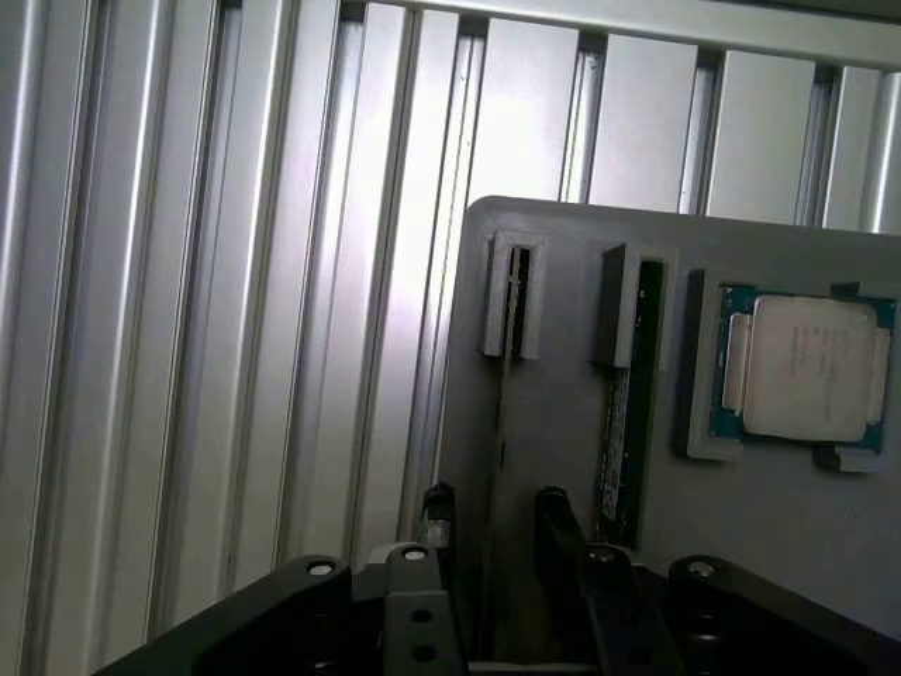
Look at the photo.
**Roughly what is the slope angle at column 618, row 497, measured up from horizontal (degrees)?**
82°

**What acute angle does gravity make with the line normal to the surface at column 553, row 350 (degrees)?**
1°

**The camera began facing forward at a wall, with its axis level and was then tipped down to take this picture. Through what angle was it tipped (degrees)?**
89°

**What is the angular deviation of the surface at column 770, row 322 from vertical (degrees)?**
89°

